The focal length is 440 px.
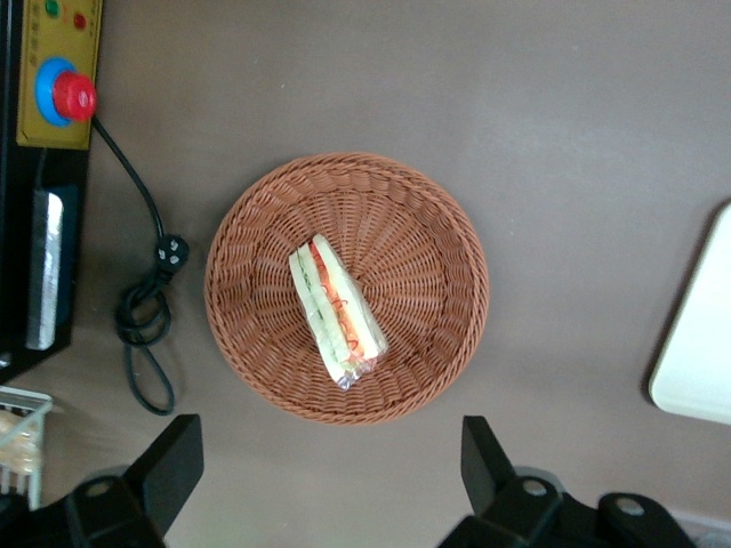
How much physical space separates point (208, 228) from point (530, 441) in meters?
0.470

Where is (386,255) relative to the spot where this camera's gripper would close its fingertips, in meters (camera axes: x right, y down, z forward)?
(0.032, -0.079, 0.316)

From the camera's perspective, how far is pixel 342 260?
47.2cm

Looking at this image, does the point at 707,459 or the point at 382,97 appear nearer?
the point at 382,97

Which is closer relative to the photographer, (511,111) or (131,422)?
(511,111)

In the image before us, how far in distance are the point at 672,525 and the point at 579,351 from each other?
0.479 meters

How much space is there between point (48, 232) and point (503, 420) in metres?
0.528

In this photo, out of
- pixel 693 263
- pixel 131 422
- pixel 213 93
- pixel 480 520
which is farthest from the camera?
pixel 131 422

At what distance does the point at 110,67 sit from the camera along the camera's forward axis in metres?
0.451

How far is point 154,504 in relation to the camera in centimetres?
11.5

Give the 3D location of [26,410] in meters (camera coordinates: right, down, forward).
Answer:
(-0.415, 0.158, 0.535)

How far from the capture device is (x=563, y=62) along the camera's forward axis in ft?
1.476

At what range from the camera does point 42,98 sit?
37.3cm

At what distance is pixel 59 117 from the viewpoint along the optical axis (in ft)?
1.288

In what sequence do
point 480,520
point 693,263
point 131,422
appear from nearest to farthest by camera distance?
point 480,520 < point 693,263 < point 131,422

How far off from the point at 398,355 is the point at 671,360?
1.079 ft

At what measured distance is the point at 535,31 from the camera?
1.453 feet

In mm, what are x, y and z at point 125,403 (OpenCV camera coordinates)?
(-303, 154, 548)

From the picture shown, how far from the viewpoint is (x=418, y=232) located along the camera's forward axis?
0.479m

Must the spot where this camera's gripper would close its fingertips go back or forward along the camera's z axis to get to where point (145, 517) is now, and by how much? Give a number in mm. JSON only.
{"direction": "back", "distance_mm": 76}

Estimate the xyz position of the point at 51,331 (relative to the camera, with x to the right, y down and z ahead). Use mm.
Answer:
(-304, 49, 422)

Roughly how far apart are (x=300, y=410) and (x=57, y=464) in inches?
13.80

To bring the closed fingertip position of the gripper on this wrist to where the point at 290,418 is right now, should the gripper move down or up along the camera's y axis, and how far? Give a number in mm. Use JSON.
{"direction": "down", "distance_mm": 121}

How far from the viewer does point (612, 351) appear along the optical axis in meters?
0.530

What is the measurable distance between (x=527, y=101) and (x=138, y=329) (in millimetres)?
493

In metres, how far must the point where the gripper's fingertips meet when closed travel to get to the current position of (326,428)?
0.418

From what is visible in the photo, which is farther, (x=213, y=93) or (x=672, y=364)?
(x=672, y=364)
